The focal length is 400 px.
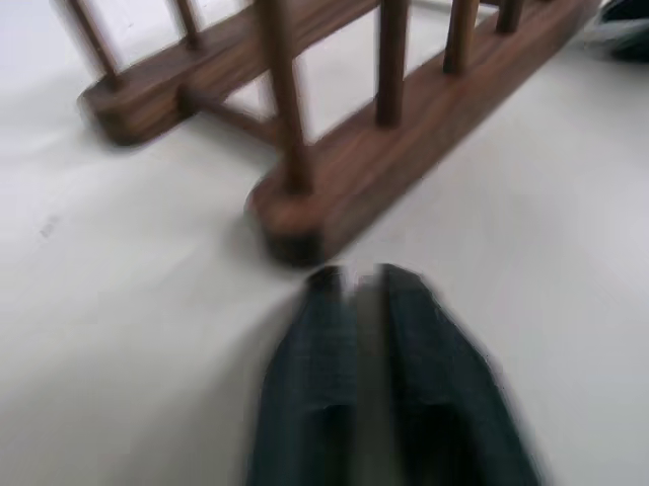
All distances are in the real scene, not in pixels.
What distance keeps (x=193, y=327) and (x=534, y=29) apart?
169 millimetres

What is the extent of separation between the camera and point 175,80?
0.520 ft

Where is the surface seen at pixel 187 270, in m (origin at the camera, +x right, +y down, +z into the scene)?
(-0.040, 0.007, 0.114)

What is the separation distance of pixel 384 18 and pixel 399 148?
35 millimetres

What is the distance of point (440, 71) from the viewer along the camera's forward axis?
0.143 m

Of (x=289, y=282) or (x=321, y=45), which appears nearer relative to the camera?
(x=289, y=282)

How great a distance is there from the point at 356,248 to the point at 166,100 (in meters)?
0.103

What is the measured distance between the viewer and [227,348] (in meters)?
0.097

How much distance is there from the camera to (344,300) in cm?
8.2

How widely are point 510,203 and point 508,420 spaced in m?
0.078

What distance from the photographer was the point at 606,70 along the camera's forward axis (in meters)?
0.165

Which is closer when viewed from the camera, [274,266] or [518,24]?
[274,266]

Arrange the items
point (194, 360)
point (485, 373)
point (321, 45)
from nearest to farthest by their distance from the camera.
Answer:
point (485, 373) → point (194, 360) → point (321, 45)

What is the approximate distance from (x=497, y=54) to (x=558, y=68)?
42 mm

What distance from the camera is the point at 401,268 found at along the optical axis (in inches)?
4.06

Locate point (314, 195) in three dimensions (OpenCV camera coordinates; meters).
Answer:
(-0.003, -0.013, 0.108)

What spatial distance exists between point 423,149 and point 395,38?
34 millimetres

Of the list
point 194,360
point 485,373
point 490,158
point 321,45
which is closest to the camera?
point 485,373

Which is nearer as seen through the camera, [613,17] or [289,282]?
[289,282]

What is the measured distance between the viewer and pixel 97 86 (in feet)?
0.516

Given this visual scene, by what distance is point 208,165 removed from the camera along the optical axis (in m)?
0.148

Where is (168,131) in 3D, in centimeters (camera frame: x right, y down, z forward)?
(-6.5, -4.8, 16.6)

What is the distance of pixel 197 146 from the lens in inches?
6.20
